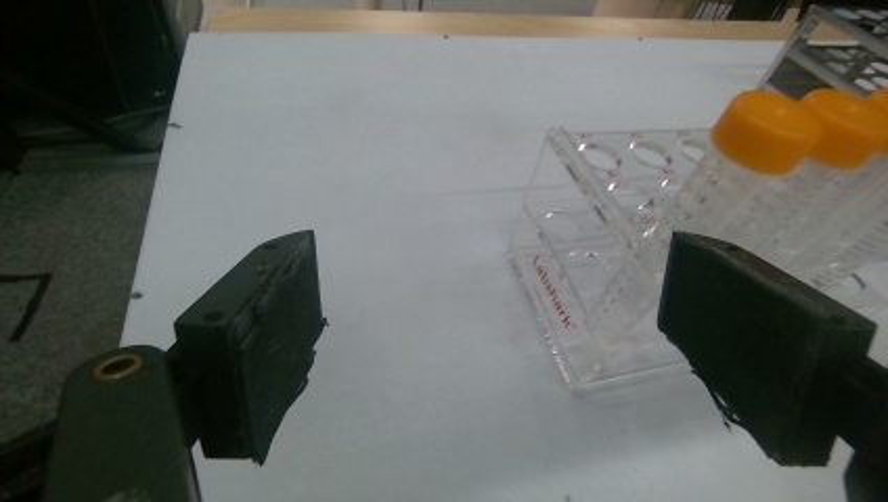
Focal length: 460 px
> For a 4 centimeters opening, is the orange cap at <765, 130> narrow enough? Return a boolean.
true
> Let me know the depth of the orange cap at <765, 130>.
The depth is 10.3 centimeters.
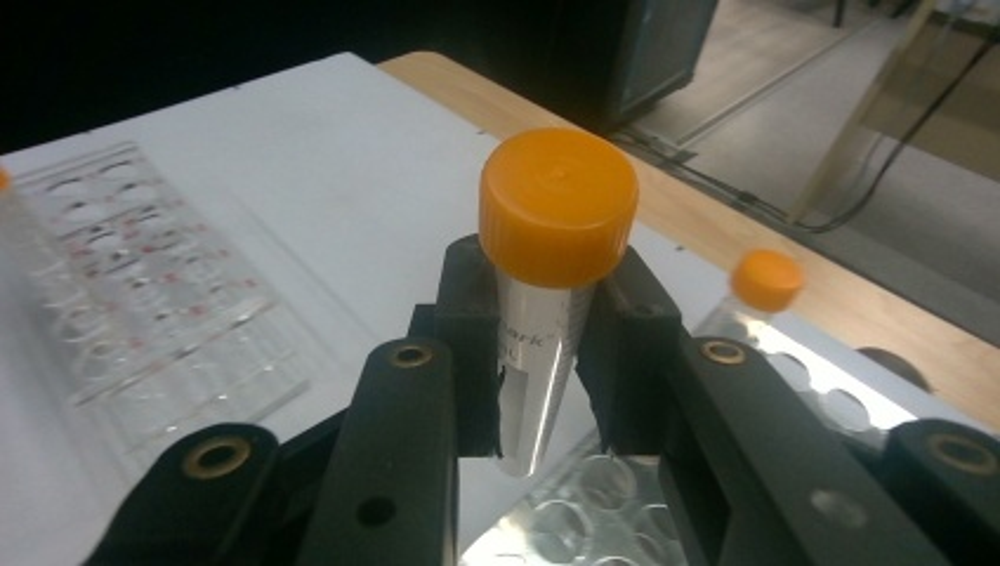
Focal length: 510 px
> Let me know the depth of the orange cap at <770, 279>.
The depth is 16.5 centimeters.
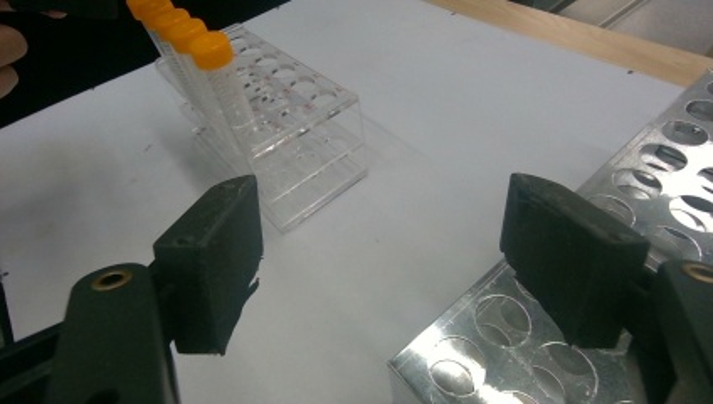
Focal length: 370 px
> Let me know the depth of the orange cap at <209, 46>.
The depth is 18.5 centimeters.
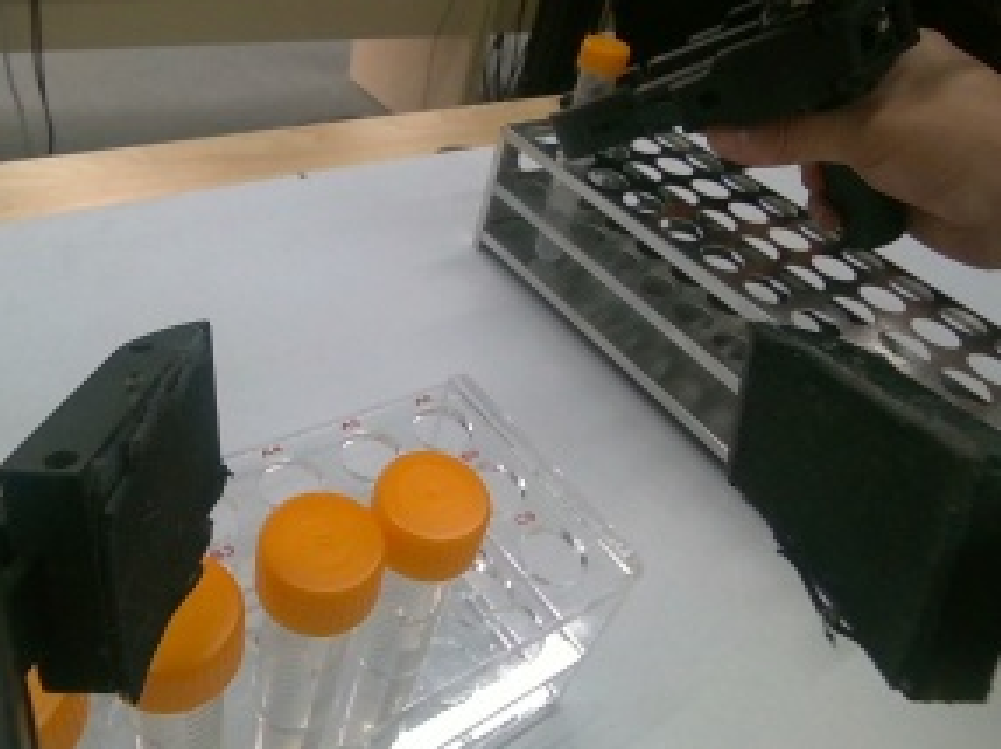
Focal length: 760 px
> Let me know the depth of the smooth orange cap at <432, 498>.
The depth is 13.1 centimeters.
